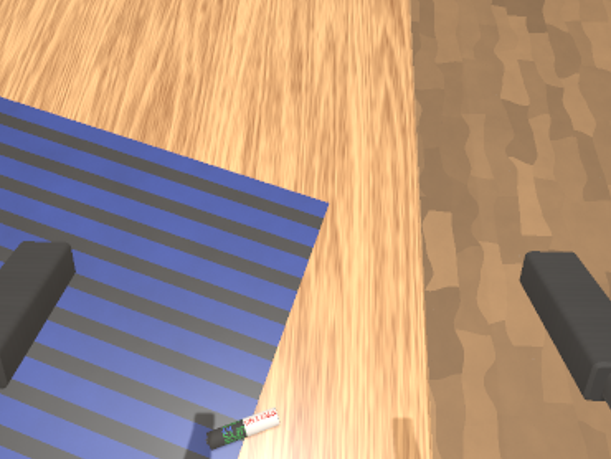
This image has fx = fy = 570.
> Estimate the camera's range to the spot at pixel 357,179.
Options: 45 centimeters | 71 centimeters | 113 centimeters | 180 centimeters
45 centimeters
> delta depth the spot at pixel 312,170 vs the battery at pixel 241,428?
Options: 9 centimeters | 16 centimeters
9 centimeters
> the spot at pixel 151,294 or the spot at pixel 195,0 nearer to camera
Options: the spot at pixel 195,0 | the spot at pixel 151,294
the spot at pixel 151,294
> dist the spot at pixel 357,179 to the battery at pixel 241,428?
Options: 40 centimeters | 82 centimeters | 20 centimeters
20 centimeters
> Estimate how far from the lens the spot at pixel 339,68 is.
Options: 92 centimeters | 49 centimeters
49 centimeters
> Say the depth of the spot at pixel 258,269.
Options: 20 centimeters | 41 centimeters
41 centimeters
